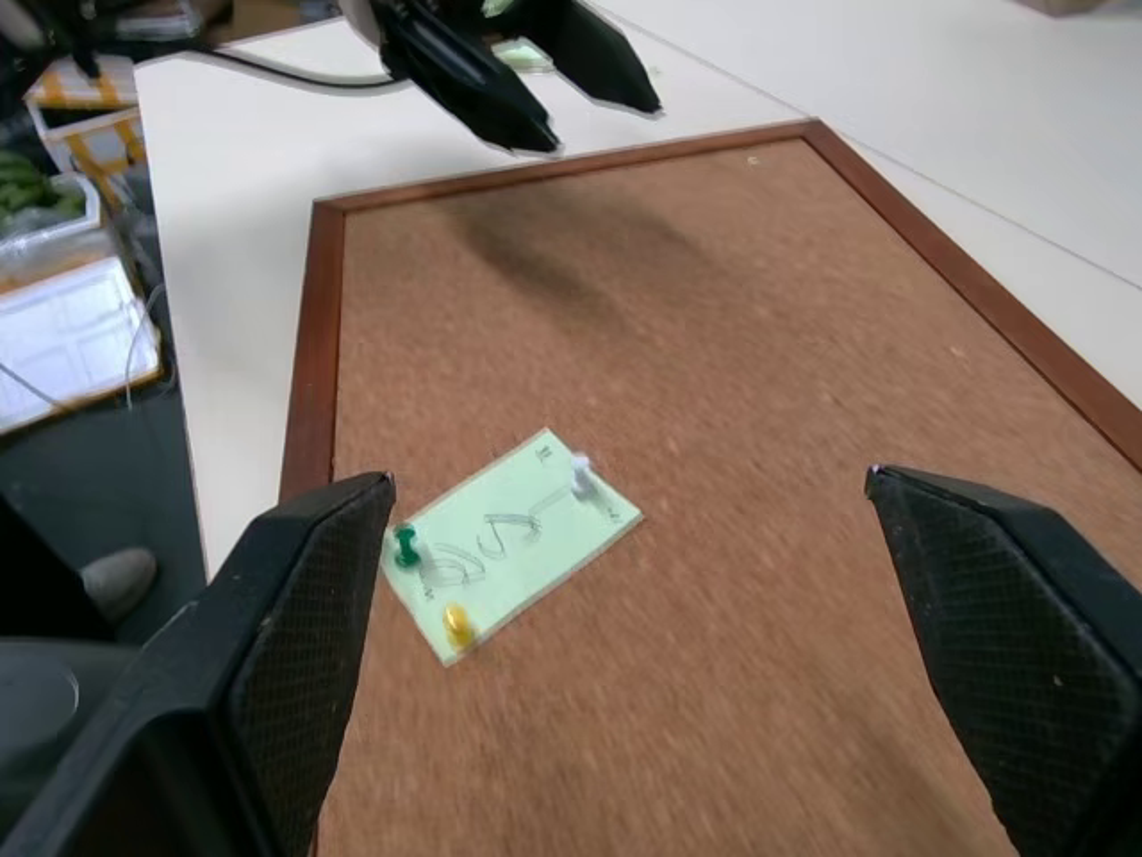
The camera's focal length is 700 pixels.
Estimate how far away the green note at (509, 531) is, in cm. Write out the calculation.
True span: about 6.3 cm
Edges: (407, 606), (570, 488)
Span in the image = sqrt((570 - 407)^2 + (606 - 488)^2) = 201 px
Depth = focal length * true span / span in the image = 700 * 6.3 / 201 = 21.9 cm
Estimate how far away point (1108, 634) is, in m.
0.06
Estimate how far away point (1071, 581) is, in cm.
6.6
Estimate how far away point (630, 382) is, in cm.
26.4
